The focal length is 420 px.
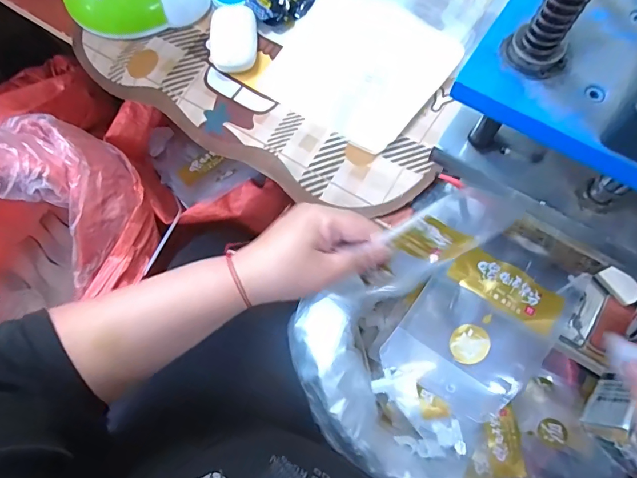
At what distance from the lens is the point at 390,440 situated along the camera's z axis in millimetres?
566

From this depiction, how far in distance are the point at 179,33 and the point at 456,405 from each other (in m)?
0.603

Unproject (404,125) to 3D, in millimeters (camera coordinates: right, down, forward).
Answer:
(98, -130, 499)

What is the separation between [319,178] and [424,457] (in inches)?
15.13

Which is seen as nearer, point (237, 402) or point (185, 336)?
point (185, 336)

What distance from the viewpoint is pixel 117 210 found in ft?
1.750

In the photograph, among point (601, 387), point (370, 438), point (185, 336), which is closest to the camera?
point (185, 336)

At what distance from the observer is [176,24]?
55.2cm

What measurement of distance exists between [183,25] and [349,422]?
1.827 ft

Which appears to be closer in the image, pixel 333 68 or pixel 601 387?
pixel 601 387

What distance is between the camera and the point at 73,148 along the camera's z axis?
1.664 feet

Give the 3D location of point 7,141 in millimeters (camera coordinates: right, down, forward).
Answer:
(-344, -108, 465)

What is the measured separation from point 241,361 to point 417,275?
0.981 ft

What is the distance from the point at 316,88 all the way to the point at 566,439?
53.5 cm

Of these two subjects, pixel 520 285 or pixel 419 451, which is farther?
pixel 419 451

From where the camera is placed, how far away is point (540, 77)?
24.7 centimetres

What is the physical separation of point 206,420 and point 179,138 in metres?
0.435

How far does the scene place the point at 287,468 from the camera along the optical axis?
0.325m

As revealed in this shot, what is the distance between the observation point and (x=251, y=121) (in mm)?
511

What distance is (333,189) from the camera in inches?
18.94

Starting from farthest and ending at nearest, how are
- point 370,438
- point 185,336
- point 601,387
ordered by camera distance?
point 370,438, point 601,387, point 185,336

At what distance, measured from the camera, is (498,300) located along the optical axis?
37.3 centimetres

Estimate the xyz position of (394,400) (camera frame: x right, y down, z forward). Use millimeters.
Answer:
(106, 226, 586)
